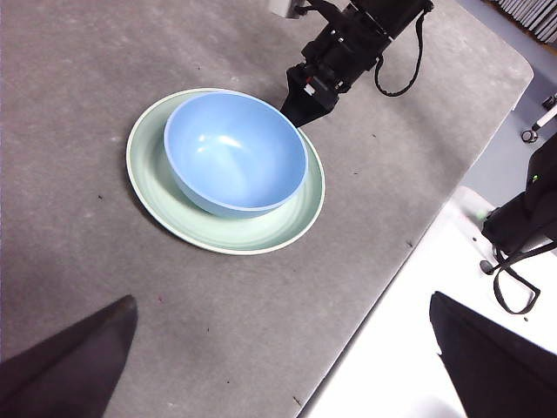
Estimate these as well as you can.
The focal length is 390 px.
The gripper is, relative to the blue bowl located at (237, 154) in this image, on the right.
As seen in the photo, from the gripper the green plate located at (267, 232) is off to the left.
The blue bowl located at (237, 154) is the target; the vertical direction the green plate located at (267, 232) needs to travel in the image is up.
